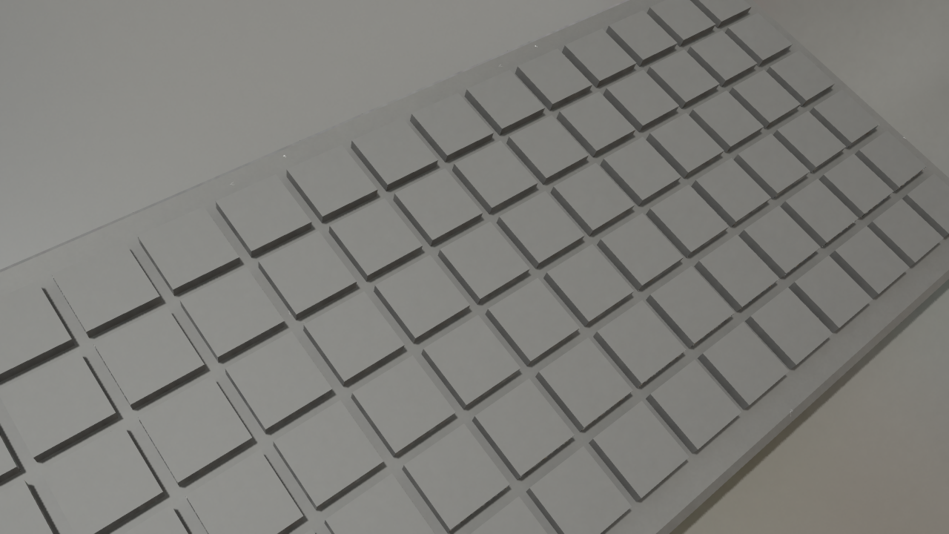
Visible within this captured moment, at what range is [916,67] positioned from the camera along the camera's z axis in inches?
11.78

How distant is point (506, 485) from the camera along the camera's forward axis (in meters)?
0.17

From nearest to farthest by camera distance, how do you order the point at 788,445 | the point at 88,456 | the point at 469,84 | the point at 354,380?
1. the point at 88,456
2. the point at 354,380
3. the point at 788,445
4. the point at 469,84

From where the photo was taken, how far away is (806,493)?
20.0 centimetres

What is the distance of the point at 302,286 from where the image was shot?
0.18m

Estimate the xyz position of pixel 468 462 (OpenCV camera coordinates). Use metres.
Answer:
(-0.001, 0.041, 0.169)

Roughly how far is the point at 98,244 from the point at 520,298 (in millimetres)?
97

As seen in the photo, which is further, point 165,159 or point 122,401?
point 165,159

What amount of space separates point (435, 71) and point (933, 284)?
15.7cm

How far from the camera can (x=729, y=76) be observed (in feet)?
0.82

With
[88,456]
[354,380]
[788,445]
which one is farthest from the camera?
[788,445]

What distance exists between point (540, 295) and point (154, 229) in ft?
0.30

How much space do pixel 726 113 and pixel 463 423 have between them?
0.421 feet

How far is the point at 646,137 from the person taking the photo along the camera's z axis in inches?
9.13

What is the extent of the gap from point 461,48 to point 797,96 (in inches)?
4.20

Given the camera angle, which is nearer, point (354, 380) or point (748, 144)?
point (354, 380)

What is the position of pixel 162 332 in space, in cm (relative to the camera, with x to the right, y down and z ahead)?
(-6.6, 1.4, 16.9)

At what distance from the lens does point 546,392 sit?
18.4 cm

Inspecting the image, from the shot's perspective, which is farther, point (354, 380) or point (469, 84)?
point (469, 84)

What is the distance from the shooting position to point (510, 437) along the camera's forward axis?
0.17m

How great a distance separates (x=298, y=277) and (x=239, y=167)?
0.04 metres

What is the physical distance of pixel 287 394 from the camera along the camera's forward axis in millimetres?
168

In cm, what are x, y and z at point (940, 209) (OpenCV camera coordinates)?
(13.8, -1.7, 23.8)
